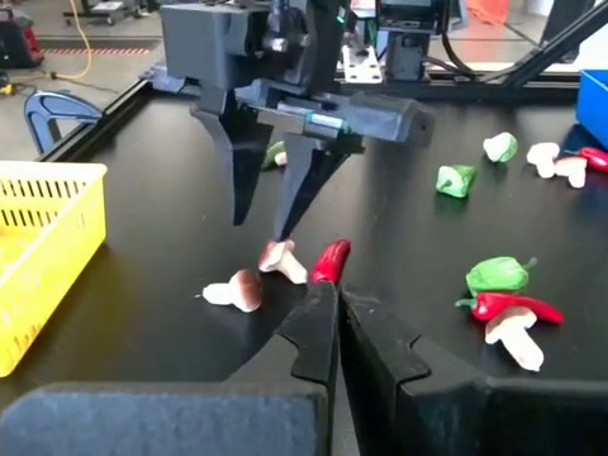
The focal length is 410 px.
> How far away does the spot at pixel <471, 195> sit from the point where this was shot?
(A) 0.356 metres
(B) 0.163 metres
(A)
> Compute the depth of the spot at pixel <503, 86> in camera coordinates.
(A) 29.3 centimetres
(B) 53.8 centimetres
(B)
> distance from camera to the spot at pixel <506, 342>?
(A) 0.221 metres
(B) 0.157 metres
(A)
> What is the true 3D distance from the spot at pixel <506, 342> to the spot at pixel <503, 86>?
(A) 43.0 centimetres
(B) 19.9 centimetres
(A)
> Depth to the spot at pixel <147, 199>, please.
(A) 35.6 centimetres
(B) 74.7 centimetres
(A)
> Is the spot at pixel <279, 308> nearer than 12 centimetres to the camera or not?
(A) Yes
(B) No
(B)
